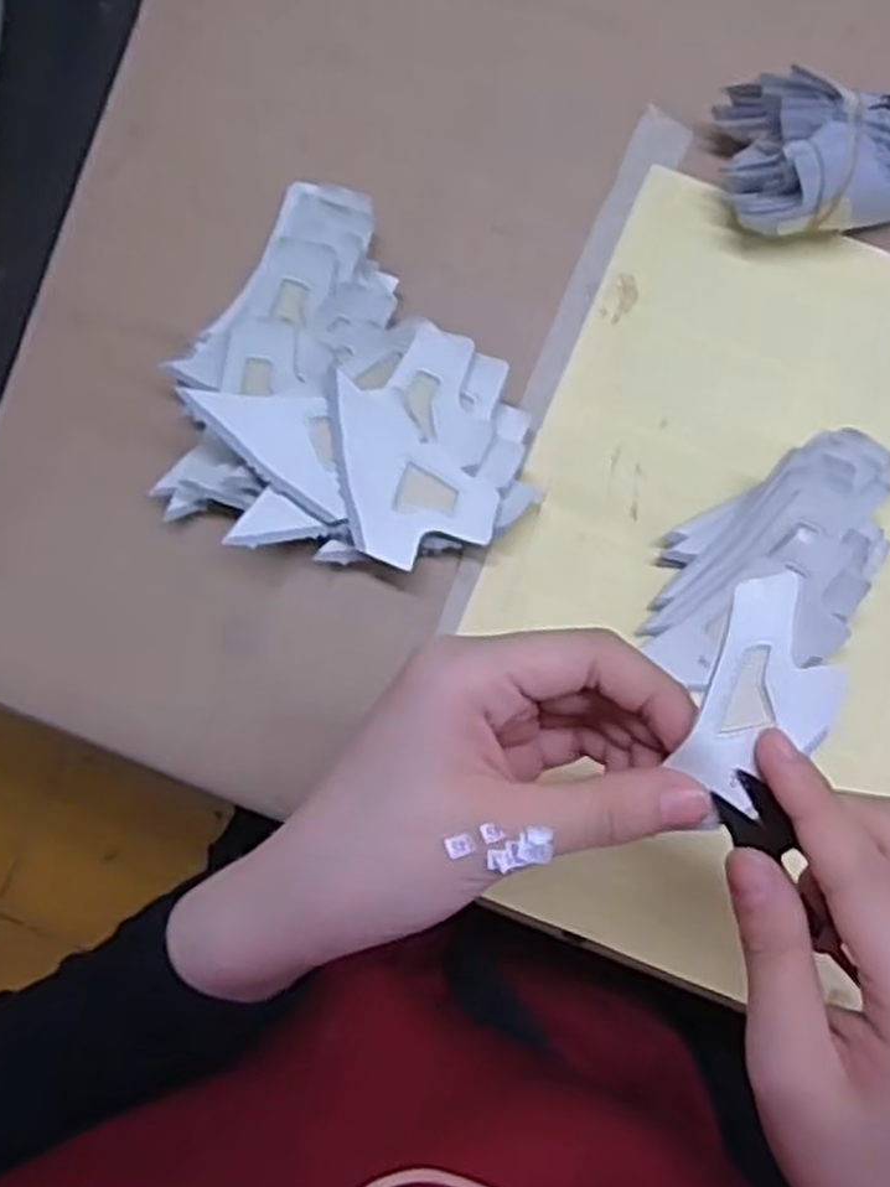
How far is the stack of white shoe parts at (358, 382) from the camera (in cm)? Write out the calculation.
Edges: (338, 187), (338, 565)
Real size ~ 15.1 cm
Size in the image = 565 - 187 = 378 px
Focal length ~ 970 px
Distance = focal length * real size / size in the image = 970 * 15.1 / 378 = 38.7 cm
